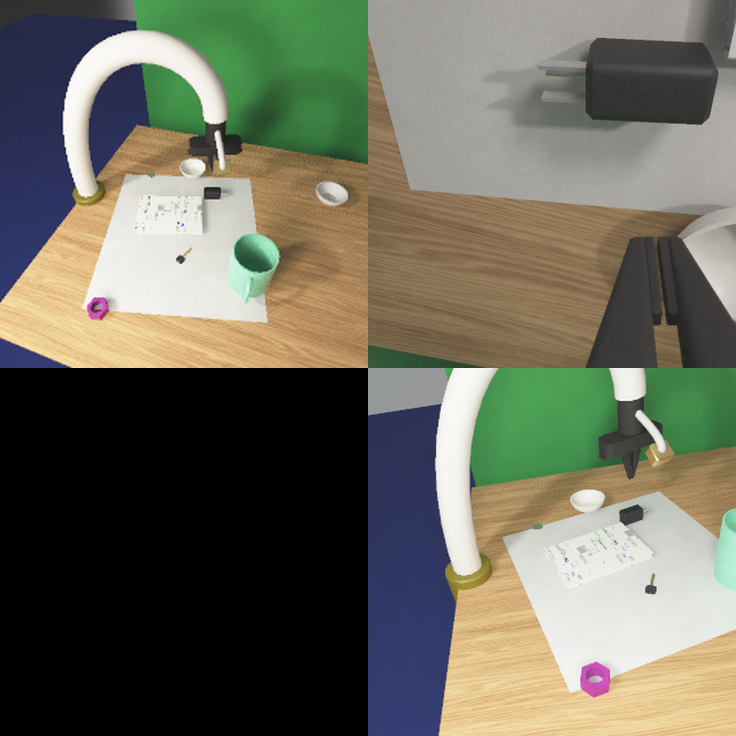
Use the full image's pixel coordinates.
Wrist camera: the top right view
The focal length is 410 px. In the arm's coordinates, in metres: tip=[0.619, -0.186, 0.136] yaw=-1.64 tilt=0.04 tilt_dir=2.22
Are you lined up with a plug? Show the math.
Plug: pixel (641, 81)
Spot straight below the gripper: (644, 107)
Error right in the picture: about -0.002 m
Error up in the picture: about 0.010 m
Picture right, in the arm's axes = (cos(yaw), sin(yaw)) = (cos(-1.64), sin(-1.64)) = (-0.069, -0.998)
Picture up, in the arm's axes = (-sin(yaw), cos(yaw)) = (0.998, -0.069)
Move = error right * picture right + error up * picture up = -0.002 * (-0.069, -0.998) + 0.010 * (0.998, -0.069) = (0.010, 0.001) m
New position = tip + move = (0.619, -0.186) + (0.010, 0.001) = (0.629, -0.185) m
Length of the move = sqrt(0.010^2 + 0.001^2) = 0.010 m
Lined up (within 0.02 m)? 0.010 < 0.02, so yes
